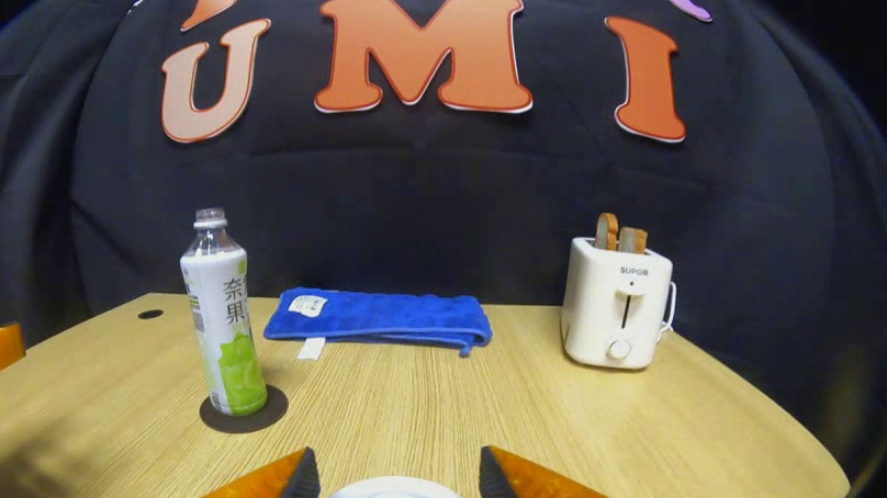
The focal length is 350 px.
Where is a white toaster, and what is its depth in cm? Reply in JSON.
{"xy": [616, 303], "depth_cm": 37.6}
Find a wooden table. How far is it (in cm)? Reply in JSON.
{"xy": [402, 402], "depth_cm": 36.1}
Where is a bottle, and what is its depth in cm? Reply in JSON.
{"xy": [223, 319], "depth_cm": 27.5}
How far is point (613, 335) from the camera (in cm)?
38.4
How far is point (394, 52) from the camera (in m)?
0.474
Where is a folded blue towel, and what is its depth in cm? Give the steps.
Location: (378, 317)
Edges: (276, 309), (491, 328)
Span in the image = √((491 - 276)² + (328 - 309)²) = 216 px
True span ≈ 36.0 cm
Depth = focal length × true span / span in the image = 350 × 36.0 / 216 = 58.3 cm
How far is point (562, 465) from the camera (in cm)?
24.1
